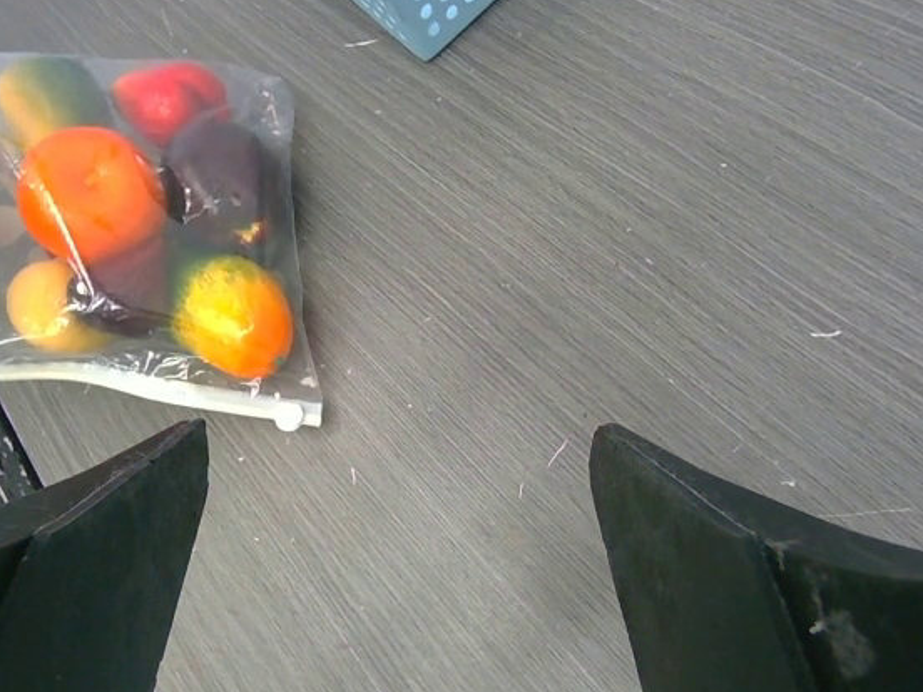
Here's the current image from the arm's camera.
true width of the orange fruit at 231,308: 2.9 inches
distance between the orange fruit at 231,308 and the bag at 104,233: 3.1 inches
